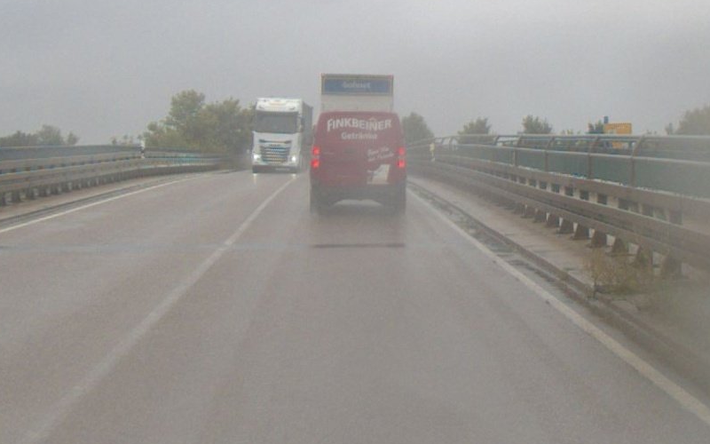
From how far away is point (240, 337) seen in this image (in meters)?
10.7

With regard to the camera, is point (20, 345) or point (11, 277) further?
point (11, 277)

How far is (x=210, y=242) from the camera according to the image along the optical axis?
19.9 m

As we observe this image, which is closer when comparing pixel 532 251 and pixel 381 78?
pixel 532 251

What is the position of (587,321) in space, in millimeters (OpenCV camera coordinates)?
(1900, 766, 11692)

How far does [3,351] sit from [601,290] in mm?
5887

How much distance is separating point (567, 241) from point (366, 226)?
8.01m

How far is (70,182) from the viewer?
3462 cm

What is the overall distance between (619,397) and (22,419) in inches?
134

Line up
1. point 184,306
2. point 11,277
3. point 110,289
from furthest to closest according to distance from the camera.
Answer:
point 11,277 → point 110,289 → point 184,306

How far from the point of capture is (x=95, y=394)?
8382mm

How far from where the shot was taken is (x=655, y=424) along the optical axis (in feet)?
24.8

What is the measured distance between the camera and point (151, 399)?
8310 millimetres

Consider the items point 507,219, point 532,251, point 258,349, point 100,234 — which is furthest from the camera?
point 507,219

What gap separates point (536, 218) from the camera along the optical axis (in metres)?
24.2

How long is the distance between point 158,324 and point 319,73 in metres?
38.3

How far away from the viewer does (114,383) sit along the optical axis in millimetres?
8778

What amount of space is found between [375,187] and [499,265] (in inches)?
387

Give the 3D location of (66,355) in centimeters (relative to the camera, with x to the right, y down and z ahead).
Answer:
(-194, 85, 978)

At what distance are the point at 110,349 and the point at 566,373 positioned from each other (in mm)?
3168

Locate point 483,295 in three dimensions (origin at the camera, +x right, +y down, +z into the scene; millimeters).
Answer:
(1194, 644, 13369)

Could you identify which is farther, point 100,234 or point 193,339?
point 100,234

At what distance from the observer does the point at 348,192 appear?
2632 centimetres
